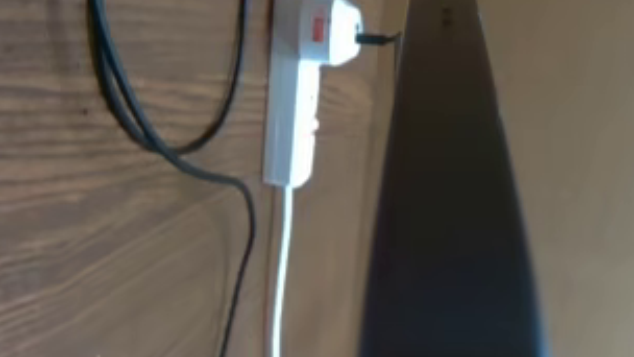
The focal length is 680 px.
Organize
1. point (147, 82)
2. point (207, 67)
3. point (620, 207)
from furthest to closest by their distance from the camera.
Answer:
point (620, 207) → point (207, 67) → point (147, 82)

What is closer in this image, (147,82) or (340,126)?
(147,82)

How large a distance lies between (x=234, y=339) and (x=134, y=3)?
0.286 metres

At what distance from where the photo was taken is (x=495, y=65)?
889 mm

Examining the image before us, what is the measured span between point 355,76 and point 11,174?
1.844 ft

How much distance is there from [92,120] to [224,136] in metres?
0.147

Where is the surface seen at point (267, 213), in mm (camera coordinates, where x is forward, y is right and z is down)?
(578, -38, 30)

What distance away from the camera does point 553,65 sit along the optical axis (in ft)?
2.845

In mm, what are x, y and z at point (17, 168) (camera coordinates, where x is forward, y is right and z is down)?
(292, -115, -3)

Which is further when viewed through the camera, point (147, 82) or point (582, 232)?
point (582, 232)

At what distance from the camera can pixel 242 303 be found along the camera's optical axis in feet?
1.807

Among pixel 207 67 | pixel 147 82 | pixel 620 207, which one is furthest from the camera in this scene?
pixel 620 207

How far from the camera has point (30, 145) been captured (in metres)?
0.297

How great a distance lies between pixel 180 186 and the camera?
1.394 ft

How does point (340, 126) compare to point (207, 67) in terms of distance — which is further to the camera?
point (340, 126)

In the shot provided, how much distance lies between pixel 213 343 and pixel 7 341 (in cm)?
22.1

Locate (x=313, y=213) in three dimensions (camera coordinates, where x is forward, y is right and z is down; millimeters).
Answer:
(715, -1, 37)

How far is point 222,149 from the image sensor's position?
0.476 meters

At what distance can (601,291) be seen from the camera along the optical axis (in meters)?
0.884

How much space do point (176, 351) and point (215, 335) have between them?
0.194 ft

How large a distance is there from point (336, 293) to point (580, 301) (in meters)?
0.343

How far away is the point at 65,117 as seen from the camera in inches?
12.43

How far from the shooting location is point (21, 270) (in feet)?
0.992
